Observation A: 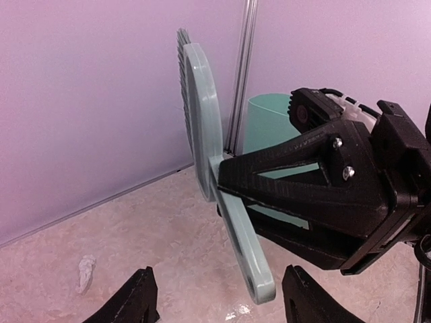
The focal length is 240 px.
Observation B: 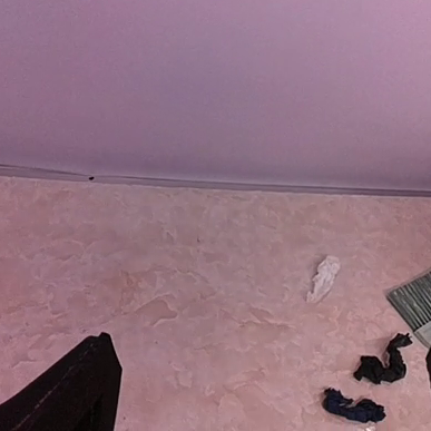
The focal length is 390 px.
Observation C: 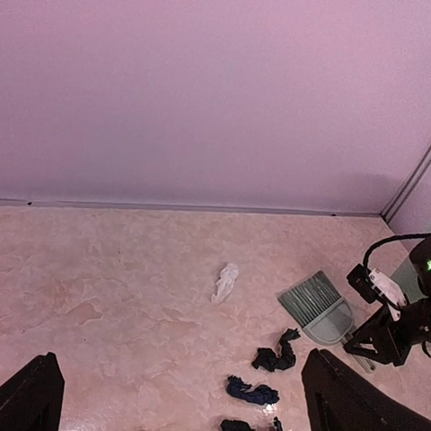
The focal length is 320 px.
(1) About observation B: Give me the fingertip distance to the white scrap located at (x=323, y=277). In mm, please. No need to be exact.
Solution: roughly 381 millimetres
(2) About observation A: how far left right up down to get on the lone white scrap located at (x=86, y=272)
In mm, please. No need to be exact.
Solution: Translate 230 millimetres left and 239 millimetres down.
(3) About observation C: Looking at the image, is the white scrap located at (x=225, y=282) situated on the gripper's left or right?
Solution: Right, I think.
